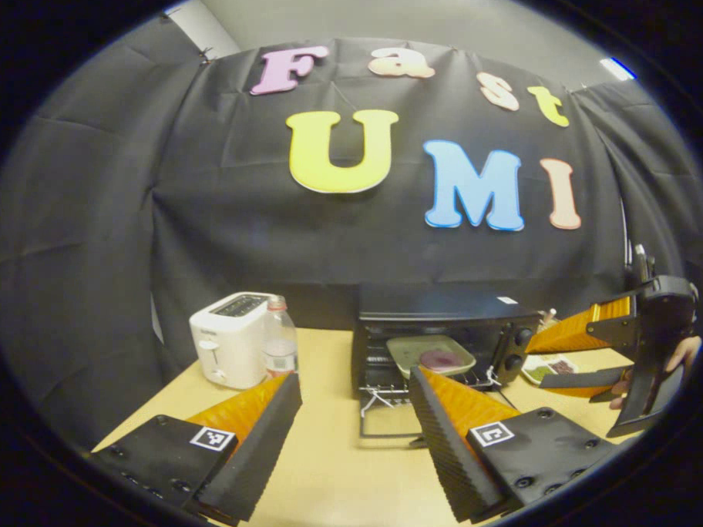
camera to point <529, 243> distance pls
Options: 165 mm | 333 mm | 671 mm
671 mm
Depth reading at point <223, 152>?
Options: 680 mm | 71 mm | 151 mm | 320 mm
680 mm
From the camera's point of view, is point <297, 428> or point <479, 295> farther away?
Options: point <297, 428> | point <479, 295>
point <479, 295>
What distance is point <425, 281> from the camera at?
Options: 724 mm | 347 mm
724 mm
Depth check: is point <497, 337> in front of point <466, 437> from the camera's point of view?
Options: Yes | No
No
